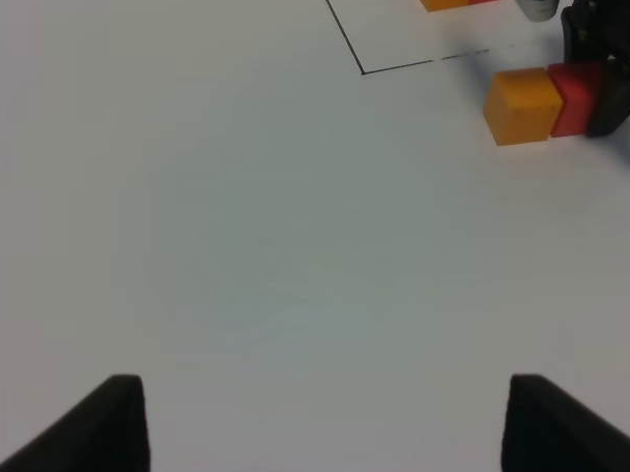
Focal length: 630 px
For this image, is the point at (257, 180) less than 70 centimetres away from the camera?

Yep

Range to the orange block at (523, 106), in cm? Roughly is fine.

43 centimetres

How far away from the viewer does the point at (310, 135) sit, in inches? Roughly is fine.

18 inches

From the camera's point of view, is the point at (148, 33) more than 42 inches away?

Nope

